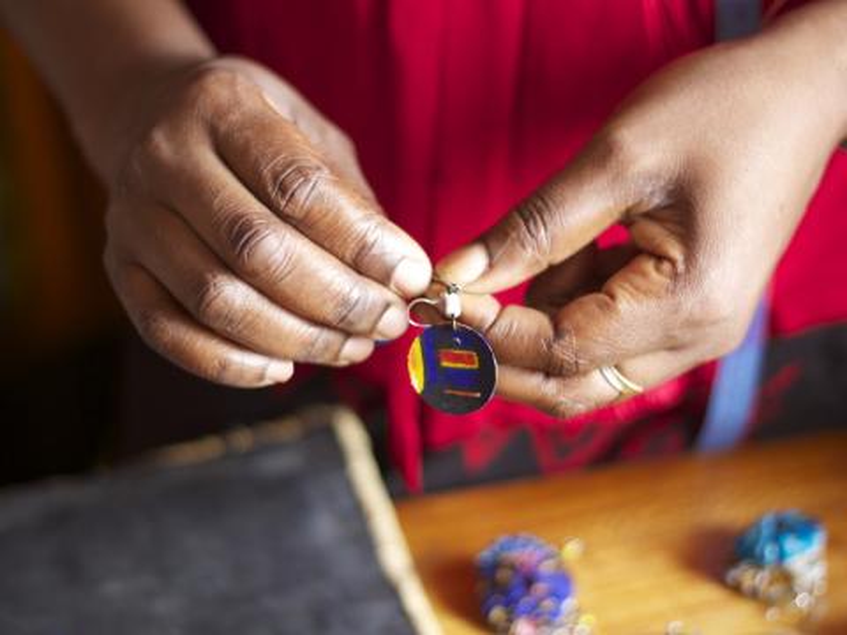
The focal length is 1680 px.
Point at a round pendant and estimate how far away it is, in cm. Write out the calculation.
Pixel: (452, 369)
Edges: (420, 334), (486, 403)
Size in pixels = √((486 - 420)² + (403 - 334)²) = 95 px
Actual size ≈ 2.5 cm
Depth = focal length × actual size / size in pixels = 1680 × 2.5 / 95 = 44.2 cm
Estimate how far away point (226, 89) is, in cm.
44.9
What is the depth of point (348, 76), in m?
0.517
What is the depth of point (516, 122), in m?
0.500
